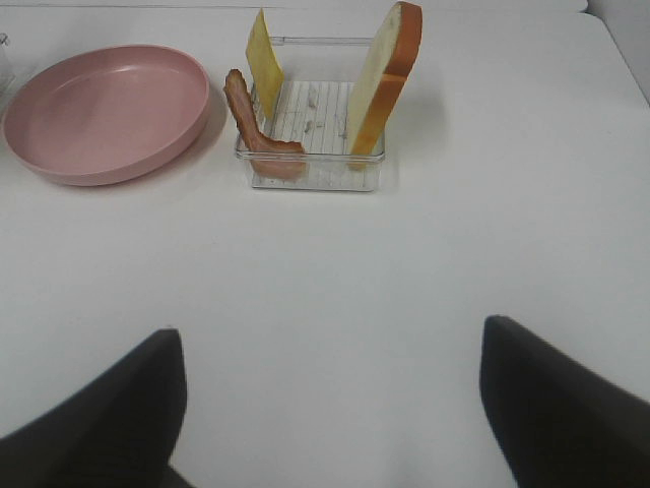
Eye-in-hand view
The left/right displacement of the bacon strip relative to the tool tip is 2.8 cm left.
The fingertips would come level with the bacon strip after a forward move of 34.1 cm.
